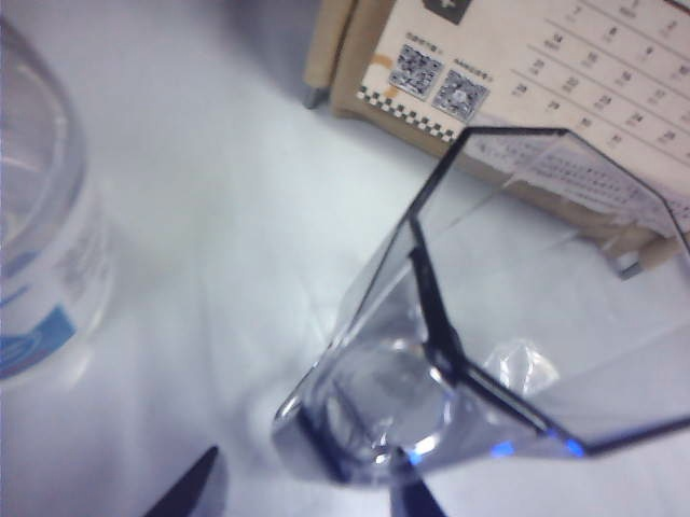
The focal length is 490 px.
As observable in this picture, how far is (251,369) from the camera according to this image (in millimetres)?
184

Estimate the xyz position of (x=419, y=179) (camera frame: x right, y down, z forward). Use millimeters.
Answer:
(34, -41, 250)

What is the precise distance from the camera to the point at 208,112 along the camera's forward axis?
22.9 cm

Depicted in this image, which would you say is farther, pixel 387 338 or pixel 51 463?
pixel 51 463

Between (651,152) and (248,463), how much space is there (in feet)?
0.639

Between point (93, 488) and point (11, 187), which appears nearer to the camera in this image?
point (11, 187)

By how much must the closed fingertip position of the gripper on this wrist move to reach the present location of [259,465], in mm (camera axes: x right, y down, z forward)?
(-24, 34, 76)

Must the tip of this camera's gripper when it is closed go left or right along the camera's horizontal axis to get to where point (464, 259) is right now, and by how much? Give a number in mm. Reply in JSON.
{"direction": "right", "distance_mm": 61}

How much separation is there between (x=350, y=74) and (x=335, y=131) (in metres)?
0.034

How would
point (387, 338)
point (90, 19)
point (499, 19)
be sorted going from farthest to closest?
point (90, 19) → point (499, 19) → point (387, 338)

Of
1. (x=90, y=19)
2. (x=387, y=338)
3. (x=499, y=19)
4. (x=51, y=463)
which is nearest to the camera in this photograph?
(x=387, y=338)

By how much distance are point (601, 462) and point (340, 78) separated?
0.670 feet

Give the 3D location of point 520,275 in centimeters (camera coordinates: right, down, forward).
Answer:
(8.1, 0.7, 23.8)

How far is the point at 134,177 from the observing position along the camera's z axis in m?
0.204

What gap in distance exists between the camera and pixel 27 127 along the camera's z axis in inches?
4.46

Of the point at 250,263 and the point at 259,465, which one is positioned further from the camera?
the point at 250,263

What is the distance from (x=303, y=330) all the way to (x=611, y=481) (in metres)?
0.146

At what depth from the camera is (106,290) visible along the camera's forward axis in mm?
176

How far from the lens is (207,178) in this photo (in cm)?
21.4

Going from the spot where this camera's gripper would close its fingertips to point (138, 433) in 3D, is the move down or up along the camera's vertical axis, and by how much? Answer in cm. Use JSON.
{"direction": "down", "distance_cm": 2.0}

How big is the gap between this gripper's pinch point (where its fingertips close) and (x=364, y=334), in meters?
0.027

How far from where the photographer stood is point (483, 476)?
19.3 centimetres

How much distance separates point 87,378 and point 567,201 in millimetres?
214

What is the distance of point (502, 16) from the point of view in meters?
0.180

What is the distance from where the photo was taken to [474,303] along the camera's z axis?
0.225 m

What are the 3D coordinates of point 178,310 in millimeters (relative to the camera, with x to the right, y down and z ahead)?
(-67, 19, 186)

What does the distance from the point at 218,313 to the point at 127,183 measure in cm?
6.7
